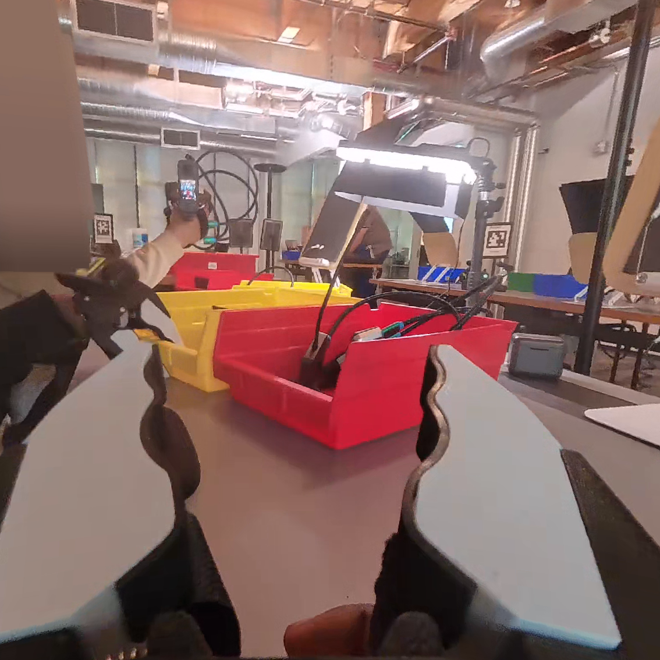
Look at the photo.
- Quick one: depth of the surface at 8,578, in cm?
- 5.9 centimetres.
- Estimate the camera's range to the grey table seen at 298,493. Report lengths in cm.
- 33.9 centimetres.
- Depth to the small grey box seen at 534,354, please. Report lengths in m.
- 0.739 metres.
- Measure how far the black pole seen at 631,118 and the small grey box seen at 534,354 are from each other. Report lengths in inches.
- 49.2 inches.
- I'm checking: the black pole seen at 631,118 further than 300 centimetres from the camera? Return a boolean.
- False
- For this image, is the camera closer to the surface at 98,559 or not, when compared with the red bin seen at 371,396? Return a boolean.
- True
